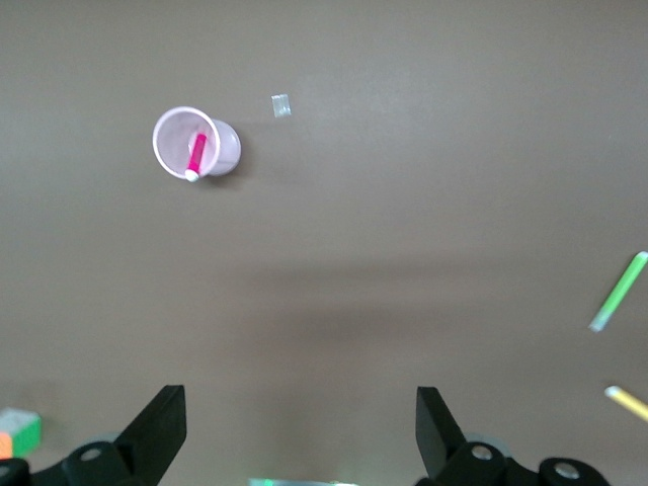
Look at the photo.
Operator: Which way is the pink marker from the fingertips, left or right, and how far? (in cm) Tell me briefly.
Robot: Best guess: 16.2 cm left.
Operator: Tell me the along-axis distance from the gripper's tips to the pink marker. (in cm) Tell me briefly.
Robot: Around 34.8 cm forward.
